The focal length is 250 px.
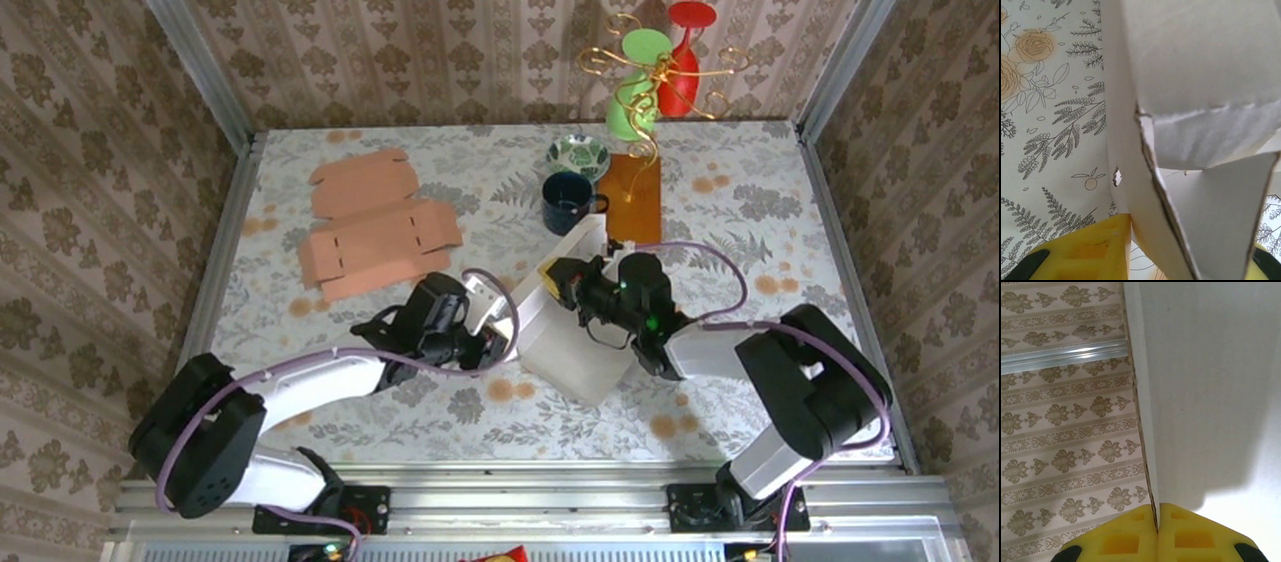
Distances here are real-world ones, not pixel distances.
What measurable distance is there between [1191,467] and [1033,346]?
0.761m

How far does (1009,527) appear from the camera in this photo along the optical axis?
673mm

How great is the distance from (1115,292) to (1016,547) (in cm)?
70.2

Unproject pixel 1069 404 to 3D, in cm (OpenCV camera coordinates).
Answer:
(-21.9, -5.2, 76.7)

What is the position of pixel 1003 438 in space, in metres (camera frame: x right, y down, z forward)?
(-0.396, 0.047, 0.728)

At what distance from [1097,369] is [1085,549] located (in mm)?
775

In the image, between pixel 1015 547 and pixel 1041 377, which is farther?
pixel 1041 377

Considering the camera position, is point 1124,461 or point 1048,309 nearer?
point 1048,309

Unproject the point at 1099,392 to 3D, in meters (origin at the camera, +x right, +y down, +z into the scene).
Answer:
(-0.130, -0.093, 0.784)

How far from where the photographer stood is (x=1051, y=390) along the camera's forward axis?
0.772 metres

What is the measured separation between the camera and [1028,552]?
66.0cm

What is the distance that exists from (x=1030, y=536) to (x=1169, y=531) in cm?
72.7

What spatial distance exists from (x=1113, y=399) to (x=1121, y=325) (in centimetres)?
22.3

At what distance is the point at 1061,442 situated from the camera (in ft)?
2.423

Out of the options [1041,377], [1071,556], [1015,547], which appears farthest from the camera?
[1041,377]

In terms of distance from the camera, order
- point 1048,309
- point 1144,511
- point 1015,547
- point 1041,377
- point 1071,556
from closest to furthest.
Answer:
point 1071,556
point 1144,511
point 1048,309
point 1015,547
point 1041,377

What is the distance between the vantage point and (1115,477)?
0.724 m

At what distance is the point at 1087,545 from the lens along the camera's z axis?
0.215ft

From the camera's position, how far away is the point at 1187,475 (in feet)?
0.309

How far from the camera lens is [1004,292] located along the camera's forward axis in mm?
539

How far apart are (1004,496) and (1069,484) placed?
0.175 meters

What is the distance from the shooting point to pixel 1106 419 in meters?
0.765

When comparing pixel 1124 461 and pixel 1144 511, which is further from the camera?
pixel 1124 461
